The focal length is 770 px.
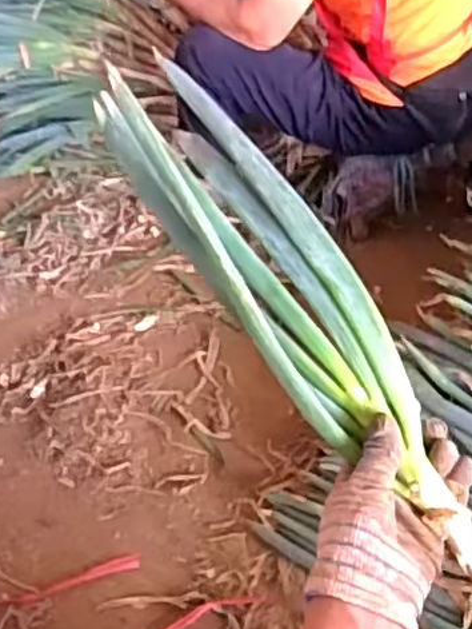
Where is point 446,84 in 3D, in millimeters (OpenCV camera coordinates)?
(383, -409, 1417)

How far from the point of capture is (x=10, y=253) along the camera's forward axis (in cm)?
186.2

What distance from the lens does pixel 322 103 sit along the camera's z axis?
150.4 centimetres

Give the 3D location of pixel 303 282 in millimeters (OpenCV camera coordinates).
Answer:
(49, -21, 551)

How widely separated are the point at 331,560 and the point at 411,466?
3.71 inches

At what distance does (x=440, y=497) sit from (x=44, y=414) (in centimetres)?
101.0

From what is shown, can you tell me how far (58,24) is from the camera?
218.3 centimetres

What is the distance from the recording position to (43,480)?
1273 millimetres

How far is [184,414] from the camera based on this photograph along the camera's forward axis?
4.353 ft

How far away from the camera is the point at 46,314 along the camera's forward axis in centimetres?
164.8

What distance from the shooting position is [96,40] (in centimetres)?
217.3

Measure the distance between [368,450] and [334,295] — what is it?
0.113 m

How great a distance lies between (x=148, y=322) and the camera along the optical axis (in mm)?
1554

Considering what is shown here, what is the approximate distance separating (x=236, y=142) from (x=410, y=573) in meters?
0.333

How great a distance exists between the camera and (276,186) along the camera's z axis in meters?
0.570

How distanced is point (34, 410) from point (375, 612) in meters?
1.079

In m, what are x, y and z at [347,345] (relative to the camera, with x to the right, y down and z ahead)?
(0.077, 0.022, 0.527)
